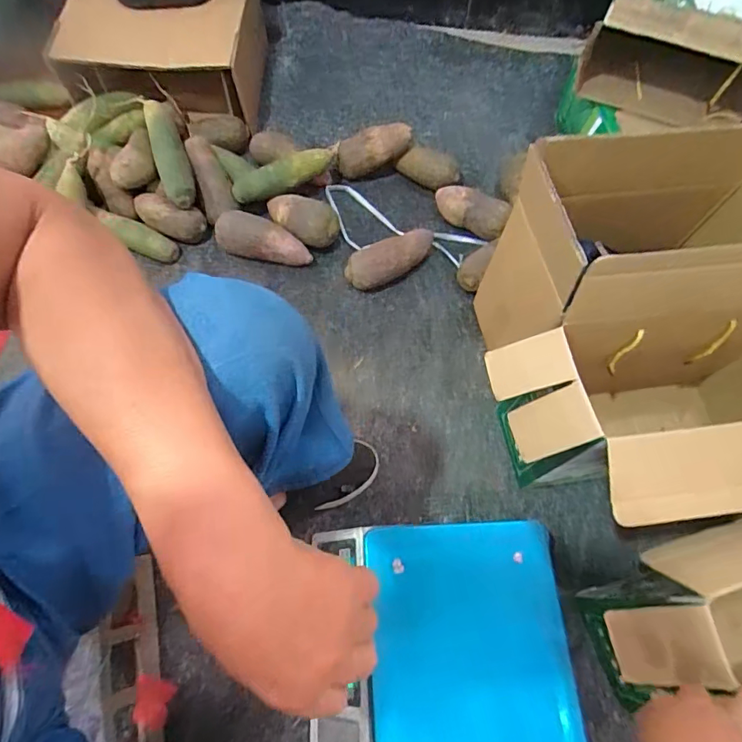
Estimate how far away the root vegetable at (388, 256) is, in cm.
84.6
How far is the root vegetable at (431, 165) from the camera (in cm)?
93.8
